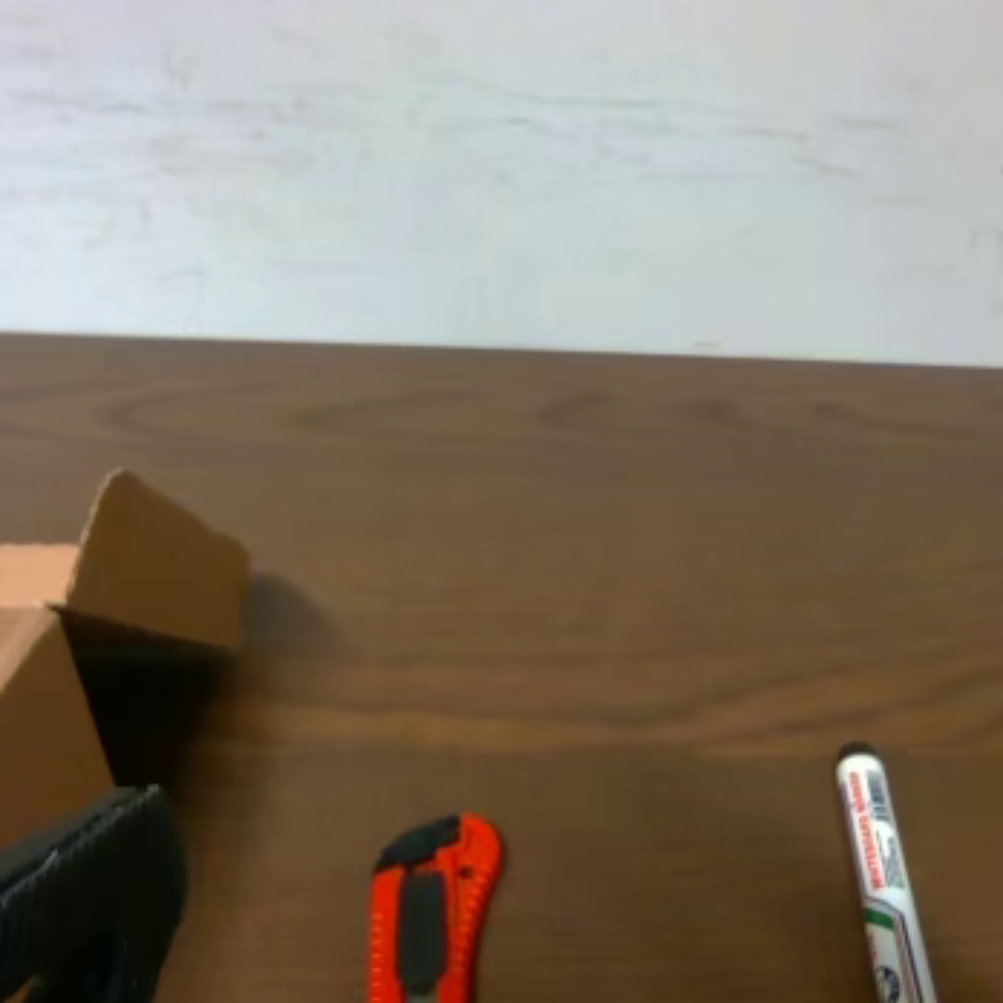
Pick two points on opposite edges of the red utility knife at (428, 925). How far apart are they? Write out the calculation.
Real span ≈ 3.0 cm
Endpoints: (374, 923), (481, 927)
Span in the image = √((481 - 374)² + (927 - 923)²) = 107 px
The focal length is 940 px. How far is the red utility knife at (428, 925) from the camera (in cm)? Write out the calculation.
Distance from the camera = focal length × real span / span in the image = 940 × 3.0 / 107 = 26.4 cm
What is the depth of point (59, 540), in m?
0.414
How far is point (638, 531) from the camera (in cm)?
45.0
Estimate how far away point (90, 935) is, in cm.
8.1
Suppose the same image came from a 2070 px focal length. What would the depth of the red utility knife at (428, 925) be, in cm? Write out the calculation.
Distance from the camera = focal length × real span / span in the image = 2070 × 3.0 / 107 = 58.0 cm
